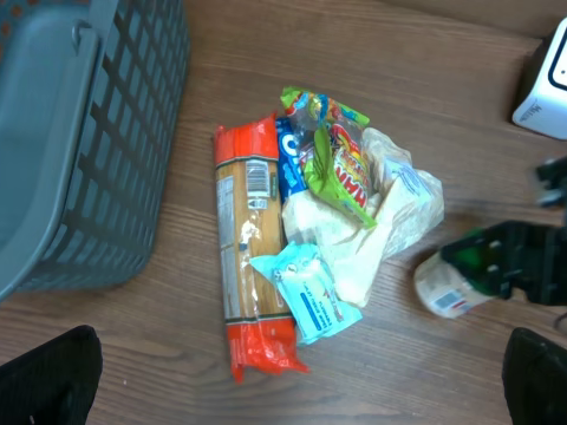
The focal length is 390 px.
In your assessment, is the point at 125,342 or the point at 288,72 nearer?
the point at 125,342

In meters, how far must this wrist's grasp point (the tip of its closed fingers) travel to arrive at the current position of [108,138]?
0.25

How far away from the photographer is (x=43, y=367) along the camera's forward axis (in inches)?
2.89

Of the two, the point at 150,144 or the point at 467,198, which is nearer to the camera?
the point at 150,144

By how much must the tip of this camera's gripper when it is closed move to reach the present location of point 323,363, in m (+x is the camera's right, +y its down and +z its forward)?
(0.043, 0.137, 0.338)

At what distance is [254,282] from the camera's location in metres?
0.41

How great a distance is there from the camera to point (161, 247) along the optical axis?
471mm

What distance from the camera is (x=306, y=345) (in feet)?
1.44

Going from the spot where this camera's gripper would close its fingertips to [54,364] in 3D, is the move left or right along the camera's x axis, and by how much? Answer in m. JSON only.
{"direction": "left", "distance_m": 0.049}

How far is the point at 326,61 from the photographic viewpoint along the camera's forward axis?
0.54 metres

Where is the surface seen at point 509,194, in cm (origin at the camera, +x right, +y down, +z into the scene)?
(29.2, -2.4, 48.2)

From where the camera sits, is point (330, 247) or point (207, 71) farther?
point (207, 71)

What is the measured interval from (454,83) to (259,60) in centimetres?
27.4

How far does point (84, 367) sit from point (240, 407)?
38.2cm

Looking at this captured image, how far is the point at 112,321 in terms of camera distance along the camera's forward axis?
1.474 ft

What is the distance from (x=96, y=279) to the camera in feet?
1.12

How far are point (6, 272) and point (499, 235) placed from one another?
35.2cm

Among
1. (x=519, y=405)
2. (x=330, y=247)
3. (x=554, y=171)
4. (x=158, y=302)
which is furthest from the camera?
(x=158, y=302)

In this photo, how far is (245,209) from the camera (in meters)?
0.43

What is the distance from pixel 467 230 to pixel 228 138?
316 mm

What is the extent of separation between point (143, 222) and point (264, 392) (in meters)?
0.23

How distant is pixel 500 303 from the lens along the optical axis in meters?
0.45

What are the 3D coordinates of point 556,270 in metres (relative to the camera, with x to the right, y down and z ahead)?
(0.222, 0.047, 0.300)

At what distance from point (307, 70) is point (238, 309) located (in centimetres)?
33.7

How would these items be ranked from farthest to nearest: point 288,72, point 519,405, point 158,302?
point 288,72, point 158,302, point 519,405

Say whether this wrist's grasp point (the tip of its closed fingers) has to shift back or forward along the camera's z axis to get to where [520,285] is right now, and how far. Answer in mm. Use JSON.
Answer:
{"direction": "forward", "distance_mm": 217}

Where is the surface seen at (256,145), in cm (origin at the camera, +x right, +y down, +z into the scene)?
(-3.1, -7.8, 45.2)
